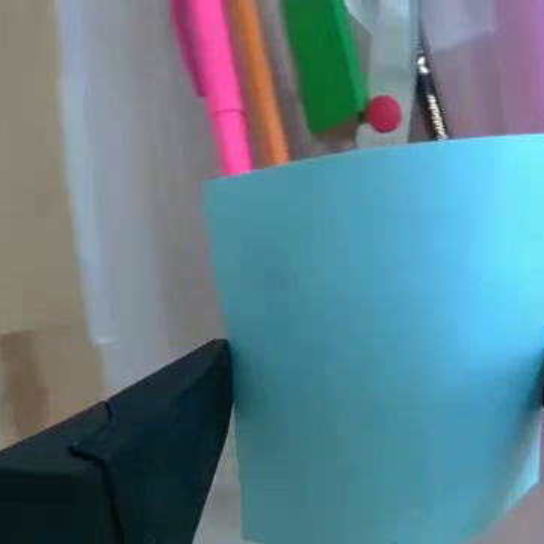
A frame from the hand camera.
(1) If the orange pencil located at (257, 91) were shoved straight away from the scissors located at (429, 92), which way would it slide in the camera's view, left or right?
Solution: left
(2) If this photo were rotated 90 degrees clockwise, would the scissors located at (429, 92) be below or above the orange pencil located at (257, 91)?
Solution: below
